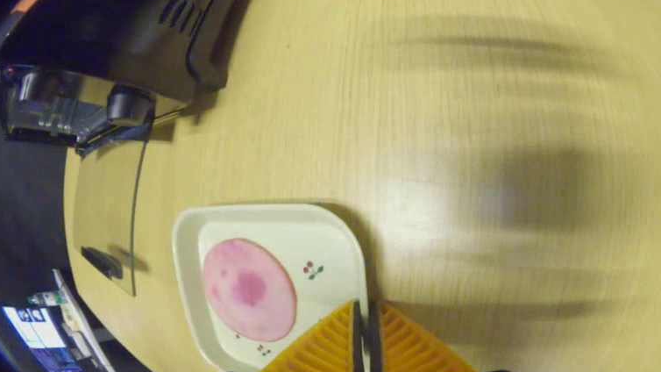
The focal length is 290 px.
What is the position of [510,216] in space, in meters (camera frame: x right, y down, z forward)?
(0.082, 0.015, 0.109)

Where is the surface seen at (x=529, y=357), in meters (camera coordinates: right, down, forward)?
(0.104, 0.106, 0.094)

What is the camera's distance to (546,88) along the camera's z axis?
10.1cm

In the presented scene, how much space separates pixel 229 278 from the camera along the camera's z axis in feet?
0.57

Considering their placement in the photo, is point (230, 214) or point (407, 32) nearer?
point (407, 32)

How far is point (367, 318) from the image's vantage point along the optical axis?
127 mm

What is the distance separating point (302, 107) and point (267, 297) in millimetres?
133

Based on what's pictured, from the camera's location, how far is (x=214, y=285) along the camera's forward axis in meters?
0.18

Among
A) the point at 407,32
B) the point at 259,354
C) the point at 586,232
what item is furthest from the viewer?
the point at 259,354

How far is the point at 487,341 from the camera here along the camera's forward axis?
0.11m

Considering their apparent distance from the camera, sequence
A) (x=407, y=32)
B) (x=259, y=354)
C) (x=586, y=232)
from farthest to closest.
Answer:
(x=259, y=354)
(x=407, y=32)
(x=586, y=232)

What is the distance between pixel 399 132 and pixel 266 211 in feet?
0.28

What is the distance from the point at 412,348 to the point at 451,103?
129 mm

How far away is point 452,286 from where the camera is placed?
119 millimetres

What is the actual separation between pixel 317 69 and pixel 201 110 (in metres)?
0.11

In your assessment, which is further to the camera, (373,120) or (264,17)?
(264,17)

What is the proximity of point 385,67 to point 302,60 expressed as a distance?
0.06 m

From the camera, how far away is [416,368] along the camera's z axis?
0.08 metres

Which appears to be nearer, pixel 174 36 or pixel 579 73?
pixel 579 73

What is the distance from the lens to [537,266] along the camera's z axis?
0.10m

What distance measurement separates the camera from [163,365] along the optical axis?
10.12 inches

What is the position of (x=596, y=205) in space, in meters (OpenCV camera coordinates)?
(0.126, 0.009, 0.088)

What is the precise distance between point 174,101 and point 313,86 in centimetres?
9.8
